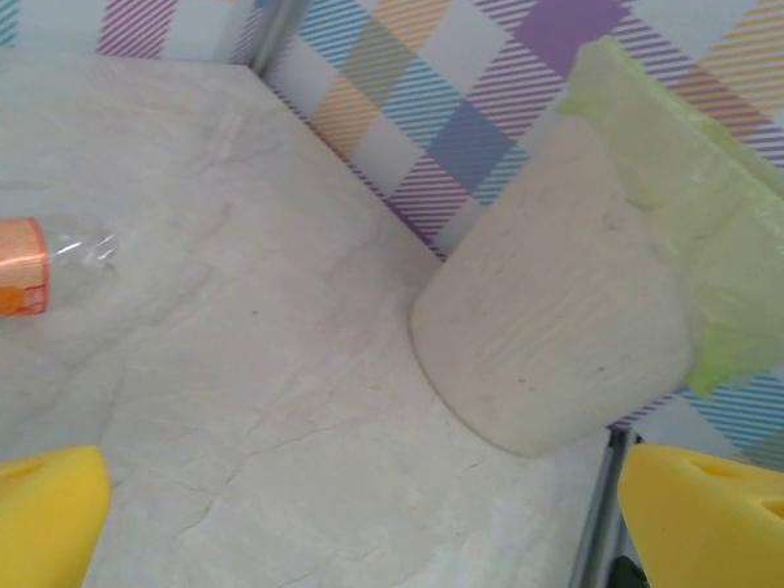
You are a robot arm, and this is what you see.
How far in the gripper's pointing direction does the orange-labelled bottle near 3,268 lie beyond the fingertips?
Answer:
18.7 centimeters
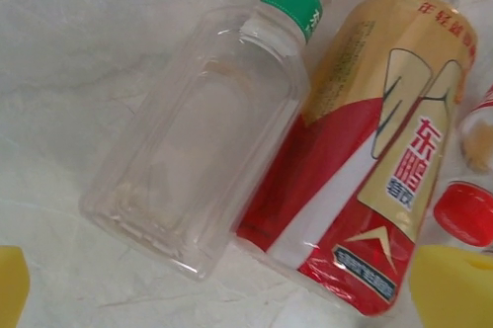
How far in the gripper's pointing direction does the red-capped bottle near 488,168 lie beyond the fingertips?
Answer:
10.1 centimeters
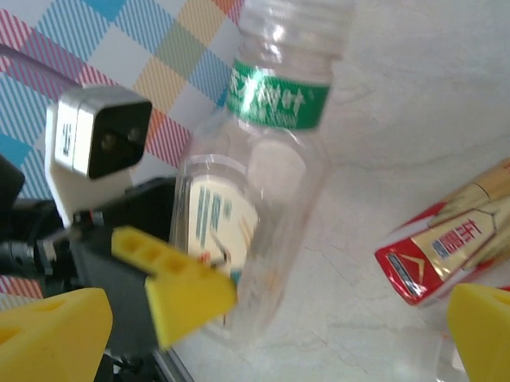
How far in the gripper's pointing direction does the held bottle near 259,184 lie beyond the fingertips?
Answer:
4.9 centimeters
